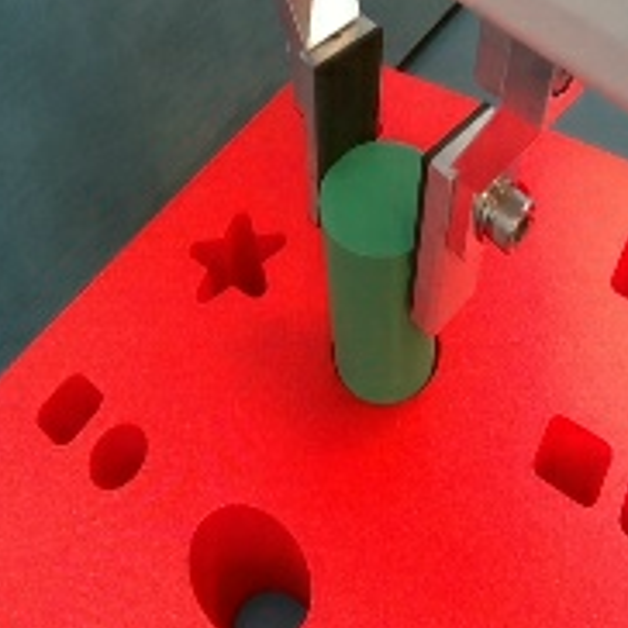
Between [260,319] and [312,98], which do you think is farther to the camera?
[260,319]

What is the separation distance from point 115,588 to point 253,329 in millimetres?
74

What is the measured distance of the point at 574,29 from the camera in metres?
0.065

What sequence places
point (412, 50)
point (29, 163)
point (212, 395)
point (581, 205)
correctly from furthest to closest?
point (412, 50) → point (29, 163) → point (581, 205) → point (212, 395)

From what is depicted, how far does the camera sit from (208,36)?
0.282 meters

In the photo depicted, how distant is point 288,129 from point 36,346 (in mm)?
124

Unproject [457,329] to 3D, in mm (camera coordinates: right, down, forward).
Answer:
(48, 4, 178)

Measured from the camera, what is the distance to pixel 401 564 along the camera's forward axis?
0.459 ft

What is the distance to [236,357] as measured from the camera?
0.183 meters

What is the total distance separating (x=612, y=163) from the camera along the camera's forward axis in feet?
0.695

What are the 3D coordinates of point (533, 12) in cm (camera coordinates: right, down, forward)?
(2.8, -2.9, 6.9)

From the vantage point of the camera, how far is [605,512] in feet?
0.453

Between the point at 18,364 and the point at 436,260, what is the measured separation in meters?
0.152

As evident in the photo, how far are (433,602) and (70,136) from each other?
0.682 ft

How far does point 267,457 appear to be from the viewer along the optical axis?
0.535 feet

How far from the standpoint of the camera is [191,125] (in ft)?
0.894

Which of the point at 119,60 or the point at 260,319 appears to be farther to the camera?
the point at 119,60

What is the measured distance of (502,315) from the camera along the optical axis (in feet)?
0.586

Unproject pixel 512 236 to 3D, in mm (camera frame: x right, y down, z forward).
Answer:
(40, -12, 106)

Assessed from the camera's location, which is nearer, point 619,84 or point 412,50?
point 619,84

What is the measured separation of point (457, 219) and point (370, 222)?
0.028 m

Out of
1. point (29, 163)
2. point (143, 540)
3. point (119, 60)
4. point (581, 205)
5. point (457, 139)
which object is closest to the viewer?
point (457, 139)

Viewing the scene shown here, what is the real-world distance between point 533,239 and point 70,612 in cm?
17.5
